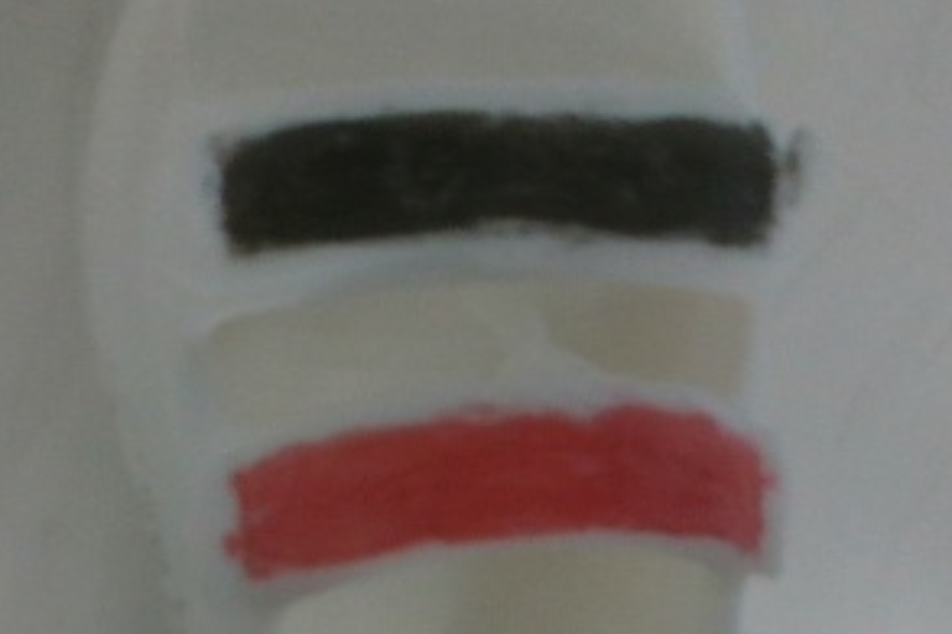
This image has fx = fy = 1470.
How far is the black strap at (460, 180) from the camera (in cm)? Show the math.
Real span: about 4.2 cm
Edge pixels: (218, 185), (787, 174)
Span in pixels = sqrt((787 - 218)^2 + (185 - 174)^2) = 569 px
Depth = focal length * real span / span in pixels = 1470 * 4.2 / 569 = 10.9 cm
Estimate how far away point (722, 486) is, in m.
0.109
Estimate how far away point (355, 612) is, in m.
0.106
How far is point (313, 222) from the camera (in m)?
0.104
